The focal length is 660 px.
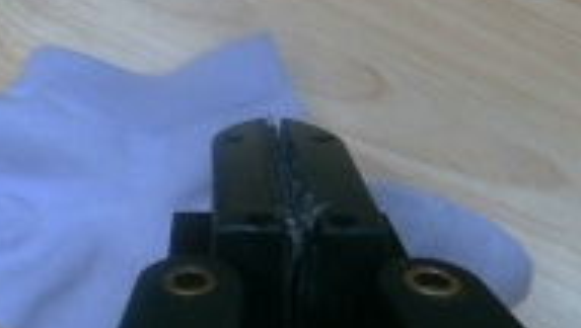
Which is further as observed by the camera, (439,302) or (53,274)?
(53,274)

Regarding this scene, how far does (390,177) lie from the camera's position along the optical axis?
17.2 cm

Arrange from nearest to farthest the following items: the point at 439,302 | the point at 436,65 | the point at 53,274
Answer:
the point at 439,302, the point at 53,274, the point at 436,65

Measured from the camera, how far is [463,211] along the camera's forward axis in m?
0.170

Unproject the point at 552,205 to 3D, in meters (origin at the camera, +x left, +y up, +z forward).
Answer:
(-0.064, -0.010, 0.173)

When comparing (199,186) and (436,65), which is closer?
(199,186)

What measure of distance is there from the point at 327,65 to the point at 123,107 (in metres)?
0.056

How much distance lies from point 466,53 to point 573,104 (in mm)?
30

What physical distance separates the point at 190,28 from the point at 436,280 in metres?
0.125

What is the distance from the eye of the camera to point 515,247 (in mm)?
168

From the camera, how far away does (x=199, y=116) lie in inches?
6.67

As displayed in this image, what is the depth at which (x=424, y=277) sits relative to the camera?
0.077 metres

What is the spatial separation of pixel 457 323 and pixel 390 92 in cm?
11.8

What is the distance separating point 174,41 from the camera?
0.593 feet

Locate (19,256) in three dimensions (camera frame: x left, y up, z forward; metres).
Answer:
(0.066, -0.023, 0.155)

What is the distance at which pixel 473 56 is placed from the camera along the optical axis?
186mm

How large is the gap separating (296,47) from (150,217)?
62 mm

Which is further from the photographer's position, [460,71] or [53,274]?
[460,71]

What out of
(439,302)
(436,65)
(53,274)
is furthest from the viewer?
(436,65)

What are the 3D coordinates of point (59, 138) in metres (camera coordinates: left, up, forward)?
(0.059, 0.007, 0.162)

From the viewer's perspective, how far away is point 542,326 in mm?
163

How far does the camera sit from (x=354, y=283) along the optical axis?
79 millimetres

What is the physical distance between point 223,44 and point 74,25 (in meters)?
0.043
